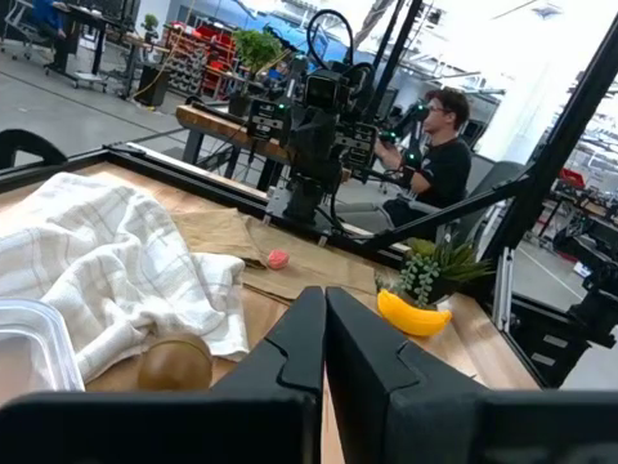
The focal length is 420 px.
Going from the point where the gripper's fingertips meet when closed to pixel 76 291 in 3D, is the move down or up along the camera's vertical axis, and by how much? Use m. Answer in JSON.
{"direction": "down", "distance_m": 0.026}

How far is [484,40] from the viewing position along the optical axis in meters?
4.464

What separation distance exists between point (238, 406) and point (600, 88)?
0.825m

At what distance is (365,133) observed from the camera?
24.41 inches

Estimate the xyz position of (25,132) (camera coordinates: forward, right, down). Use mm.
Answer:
(584, -411, -144)

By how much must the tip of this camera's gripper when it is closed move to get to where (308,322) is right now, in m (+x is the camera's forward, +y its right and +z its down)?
(-0.028, -0.006, -0.002)

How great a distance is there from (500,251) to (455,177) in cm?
159.4

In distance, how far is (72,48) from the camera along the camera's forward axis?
4.854 m

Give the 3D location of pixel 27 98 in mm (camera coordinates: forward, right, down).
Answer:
(4340, -3026, -1433)

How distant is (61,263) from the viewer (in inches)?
13.64

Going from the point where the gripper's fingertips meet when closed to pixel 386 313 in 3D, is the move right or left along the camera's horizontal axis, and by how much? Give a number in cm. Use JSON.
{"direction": "right", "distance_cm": 9.8}

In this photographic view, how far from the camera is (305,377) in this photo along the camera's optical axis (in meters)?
0.061

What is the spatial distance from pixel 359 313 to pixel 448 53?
5.136 meters

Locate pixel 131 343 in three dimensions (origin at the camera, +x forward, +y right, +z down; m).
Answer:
(0.315, -0.137, 0.086)

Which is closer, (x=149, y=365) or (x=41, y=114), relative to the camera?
(x=149, y=365)

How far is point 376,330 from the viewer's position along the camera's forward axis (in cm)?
7.9

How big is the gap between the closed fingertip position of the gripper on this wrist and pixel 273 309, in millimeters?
391

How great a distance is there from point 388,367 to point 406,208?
7.549 ft

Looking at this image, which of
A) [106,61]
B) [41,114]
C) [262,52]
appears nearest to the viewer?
[262,52]

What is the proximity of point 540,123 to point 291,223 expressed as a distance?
4287 millimetres

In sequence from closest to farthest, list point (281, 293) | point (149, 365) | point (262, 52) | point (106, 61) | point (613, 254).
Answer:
point (149, 365), point (281, 293), point (613, 254), point (262, 52), point (106, 61)

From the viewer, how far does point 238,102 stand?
86.57 inches

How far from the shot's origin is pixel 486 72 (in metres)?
4.543

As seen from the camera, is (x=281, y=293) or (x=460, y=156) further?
(x=460, y=156)

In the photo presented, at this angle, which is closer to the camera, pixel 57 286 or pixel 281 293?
pixel 57 286

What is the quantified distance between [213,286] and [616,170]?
16.358 ft

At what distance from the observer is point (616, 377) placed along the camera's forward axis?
326.5 cm
